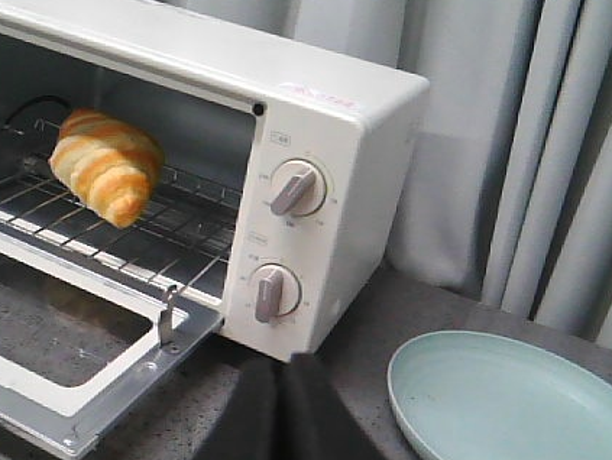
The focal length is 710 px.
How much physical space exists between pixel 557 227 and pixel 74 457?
1.692 ft

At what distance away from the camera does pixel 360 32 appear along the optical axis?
0.672 metres

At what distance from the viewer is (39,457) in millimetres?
399

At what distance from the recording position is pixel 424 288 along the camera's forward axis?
71.4cm

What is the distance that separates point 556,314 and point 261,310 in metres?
0.368

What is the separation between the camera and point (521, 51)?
666mm

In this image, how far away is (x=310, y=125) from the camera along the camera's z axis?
0.432m

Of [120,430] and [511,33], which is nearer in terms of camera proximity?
[120,430]

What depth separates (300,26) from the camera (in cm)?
71.4

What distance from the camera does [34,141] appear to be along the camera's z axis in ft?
2.126

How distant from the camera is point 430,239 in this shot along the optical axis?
752 mm

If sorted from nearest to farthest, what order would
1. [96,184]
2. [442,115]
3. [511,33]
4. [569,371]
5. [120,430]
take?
[120,430]
[96,184]
[569,371]
[511,33]
[442,115]

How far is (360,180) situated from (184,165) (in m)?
0.306

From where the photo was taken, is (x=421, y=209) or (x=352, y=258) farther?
(x=421, y=209)

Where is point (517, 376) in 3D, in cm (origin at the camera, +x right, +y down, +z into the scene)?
(16.9, 11.8, 57.9)

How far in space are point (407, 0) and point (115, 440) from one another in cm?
48.7

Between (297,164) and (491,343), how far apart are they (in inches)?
10.12

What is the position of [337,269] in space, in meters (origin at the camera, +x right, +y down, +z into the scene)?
(0.022, 0.027, 0.489)

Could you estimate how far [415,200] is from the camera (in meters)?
0.747

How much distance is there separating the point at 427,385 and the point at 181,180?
0.303 m

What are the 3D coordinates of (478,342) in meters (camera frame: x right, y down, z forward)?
(0.141, 0.092, 0.589)

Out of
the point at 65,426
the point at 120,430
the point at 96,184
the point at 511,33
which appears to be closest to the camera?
the point at 65,426

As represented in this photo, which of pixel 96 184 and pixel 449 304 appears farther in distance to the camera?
pixel 449 304
